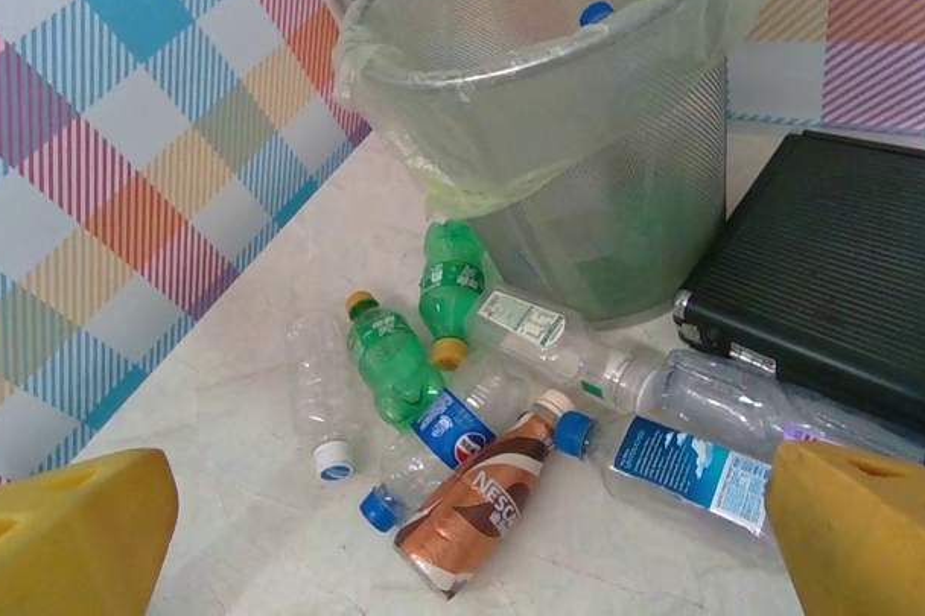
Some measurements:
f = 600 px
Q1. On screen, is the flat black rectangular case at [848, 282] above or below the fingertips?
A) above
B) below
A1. A

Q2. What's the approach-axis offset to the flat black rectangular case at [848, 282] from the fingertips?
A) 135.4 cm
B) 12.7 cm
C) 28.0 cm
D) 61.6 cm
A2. C

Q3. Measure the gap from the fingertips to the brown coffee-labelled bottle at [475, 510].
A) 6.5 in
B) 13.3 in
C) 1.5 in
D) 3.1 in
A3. B

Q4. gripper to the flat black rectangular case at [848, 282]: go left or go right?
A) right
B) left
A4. A

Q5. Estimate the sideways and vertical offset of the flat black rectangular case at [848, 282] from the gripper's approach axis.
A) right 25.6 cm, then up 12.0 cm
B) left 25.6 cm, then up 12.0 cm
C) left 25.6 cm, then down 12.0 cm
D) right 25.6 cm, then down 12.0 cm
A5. D

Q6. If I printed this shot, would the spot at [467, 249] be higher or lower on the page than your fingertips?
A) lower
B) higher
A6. B

